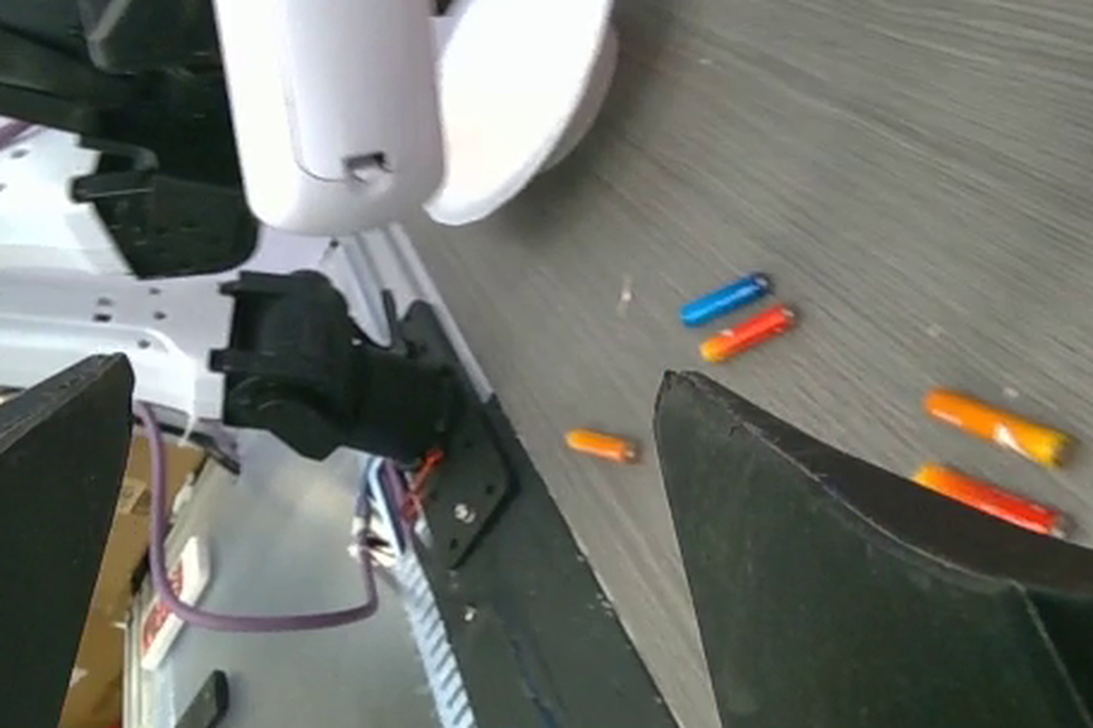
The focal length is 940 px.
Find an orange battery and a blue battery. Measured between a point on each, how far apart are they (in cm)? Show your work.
Orange battery: pixel (1019, 434), depth ≈ 27.4 cm
Blue battery: pixel (744, 290), depth ≈ 39.0 cm
Offset in the image plane ≈ 5.6 cm
Depth offset = 39.0 - 27.4 = 11.6 cm
Straight-line distance = √(offset in the image plane² + depth offset²) = √(5.6² + 11.6²) = 12.9 cm
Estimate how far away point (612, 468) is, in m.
0.433
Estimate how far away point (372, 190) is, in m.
0.198
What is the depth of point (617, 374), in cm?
45.3
